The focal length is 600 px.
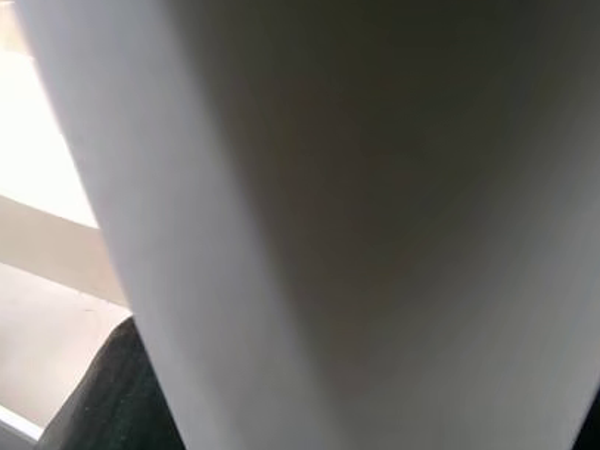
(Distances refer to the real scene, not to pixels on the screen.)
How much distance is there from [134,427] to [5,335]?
0.17m

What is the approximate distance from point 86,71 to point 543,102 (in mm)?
36

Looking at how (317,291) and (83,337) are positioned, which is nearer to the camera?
(317,291)

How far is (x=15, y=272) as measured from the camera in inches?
8.70

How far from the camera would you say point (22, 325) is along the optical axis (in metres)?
0.20

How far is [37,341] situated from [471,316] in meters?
0.18

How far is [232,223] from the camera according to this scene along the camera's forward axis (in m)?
0.05

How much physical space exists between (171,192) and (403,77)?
2.2cm

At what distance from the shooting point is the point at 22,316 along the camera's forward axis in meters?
0.21

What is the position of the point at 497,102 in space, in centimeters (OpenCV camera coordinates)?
(1.5, -0.9, 4.4)

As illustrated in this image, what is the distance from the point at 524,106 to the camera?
0.147 feet

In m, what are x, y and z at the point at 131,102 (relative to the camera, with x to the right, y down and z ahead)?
(-0.014, -0.010, 0.048)

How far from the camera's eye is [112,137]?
0.05 m

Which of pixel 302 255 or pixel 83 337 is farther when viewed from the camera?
pixel 83 337

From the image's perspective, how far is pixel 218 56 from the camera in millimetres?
44

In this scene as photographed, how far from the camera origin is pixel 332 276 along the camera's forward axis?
0.05 meters

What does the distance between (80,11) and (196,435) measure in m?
0.04

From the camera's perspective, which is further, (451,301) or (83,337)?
(83,337)

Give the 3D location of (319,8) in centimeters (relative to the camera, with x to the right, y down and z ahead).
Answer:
(0.1, -1.5, 4.2)

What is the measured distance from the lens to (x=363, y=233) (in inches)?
1.93
